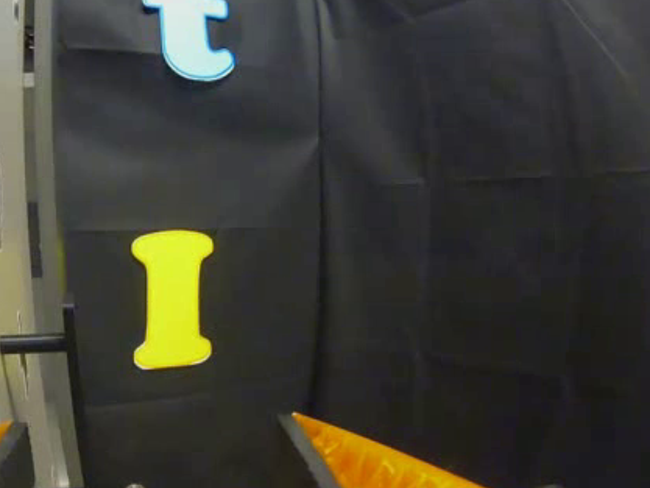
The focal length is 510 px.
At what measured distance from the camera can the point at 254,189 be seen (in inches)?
40.47

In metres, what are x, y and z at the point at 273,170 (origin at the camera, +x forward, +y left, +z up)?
(1.054, 0.107, 0.176)

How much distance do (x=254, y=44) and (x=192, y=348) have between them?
2.471 feet

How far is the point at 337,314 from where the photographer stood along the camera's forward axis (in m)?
1.11

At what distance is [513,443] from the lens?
80.2 cm

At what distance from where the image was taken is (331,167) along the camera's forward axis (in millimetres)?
1116

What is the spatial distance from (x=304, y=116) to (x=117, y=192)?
47.3cm

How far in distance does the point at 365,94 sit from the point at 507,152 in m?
0.37

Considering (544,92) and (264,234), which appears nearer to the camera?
(544,92)

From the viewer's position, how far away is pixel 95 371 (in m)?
0.84

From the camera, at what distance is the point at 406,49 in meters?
0.95

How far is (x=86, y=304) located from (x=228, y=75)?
1.992ft

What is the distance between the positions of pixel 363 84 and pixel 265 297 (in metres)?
0.56

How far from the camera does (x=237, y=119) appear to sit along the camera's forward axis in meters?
1.00

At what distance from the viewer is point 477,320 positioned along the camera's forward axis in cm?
87.2

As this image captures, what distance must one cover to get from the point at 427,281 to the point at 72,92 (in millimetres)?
783

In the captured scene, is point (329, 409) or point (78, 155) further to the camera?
point (329, 409)

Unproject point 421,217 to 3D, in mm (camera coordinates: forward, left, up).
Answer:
(959, -189, 54)

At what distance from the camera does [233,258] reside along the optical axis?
100.4 cm

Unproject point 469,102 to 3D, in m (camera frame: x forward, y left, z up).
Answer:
(0.862, -0.280, 0.276)
